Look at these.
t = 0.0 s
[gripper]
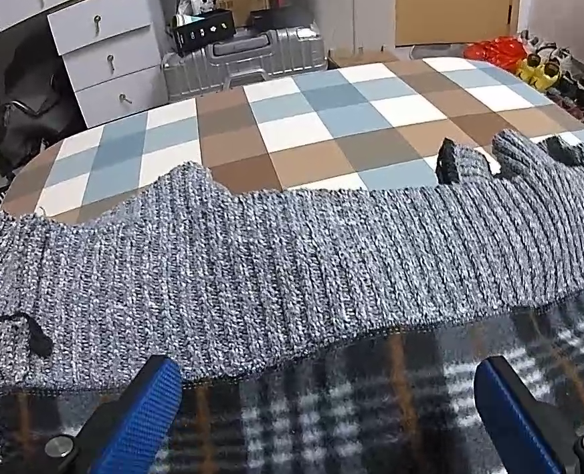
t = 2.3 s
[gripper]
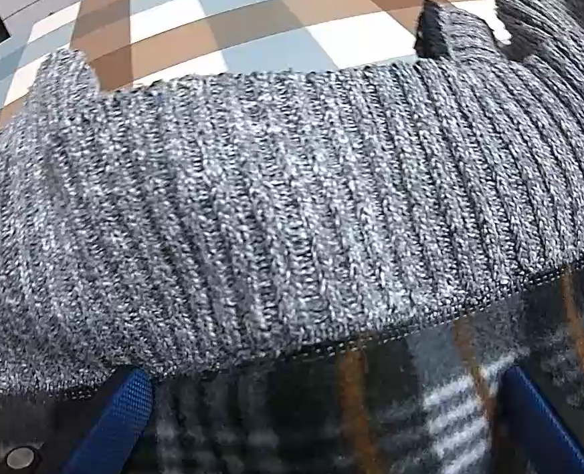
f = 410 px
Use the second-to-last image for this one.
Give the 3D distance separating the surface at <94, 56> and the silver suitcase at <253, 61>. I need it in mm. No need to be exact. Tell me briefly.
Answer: ~536 mm
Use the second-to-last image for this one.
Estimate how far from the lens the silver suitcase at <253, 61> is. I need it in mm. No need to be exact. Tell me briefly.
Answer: The camera is 1006 mm from the silver suitcase at <253, 61>.
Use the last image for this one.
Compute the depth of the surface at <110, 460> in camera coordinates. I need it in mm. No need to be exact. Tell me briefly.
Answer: Roughly 77 mm.
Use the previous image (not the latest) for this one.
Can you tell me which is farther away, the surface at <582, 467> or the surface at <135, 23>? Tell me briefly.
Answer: The surface at <135, 23>.
